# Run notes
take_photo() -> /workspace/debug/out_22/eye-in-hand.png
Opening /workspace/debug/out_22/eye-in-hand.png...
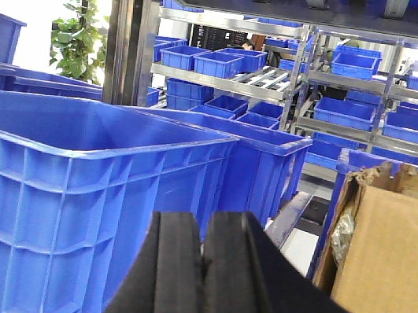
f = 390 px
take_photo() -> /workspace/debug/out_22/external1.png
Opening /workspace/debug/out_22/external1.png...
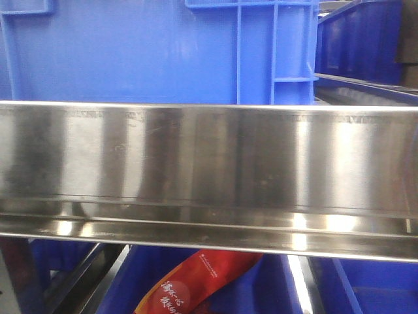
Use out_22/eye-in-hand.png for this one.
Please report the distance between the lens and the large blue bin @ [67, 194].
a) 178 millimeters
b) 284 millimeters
b) 284 millimeters
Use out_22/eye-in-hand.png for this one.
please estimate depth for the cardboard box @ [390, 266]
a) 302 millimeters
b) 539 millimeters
a) 302 millimeters
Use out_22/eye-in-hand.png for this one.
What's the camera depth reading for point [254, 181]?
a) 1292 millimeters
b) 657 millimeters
b) 657 millimeters
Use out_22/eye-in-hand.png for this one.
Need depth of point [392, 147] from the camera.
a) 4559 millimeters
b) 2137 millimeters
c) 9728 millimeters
b) 2137 millimeters
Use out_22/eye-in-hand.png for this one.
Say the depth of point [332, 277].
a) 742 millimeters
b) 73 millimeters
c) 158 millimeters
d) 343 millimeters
d) 343 millimeters
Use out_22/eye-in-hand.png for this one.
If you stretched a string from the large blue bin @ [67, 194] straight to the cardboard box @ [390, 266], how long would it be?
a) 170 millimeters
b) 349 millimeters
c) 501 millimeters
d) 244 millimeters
d) 244 millimeters
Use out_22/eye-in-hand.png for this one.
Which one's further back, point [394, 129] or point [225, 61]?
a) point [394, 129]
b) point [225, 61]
b) point [225, 61]
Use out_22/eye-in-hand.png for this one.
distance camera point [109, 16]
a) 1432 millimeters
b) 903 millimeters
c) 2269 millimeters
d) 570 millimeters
b) 903 millimeters
